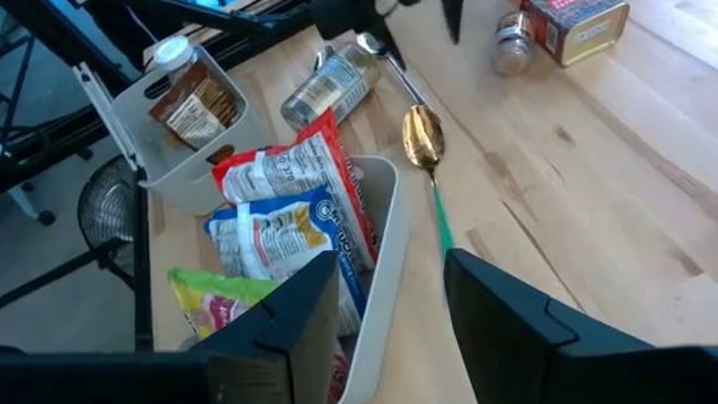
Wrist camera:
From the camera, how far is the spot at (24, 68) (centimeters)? Around 292.3 cm.
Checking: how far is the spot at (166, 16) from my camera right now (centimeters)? It's 51.9 cm away.
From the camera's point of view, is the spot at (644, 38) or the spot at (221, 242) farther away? The more distant is the spot at (644, 38).
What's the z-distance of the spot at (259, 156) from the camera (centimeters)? I'd estimate 31.9 cm.
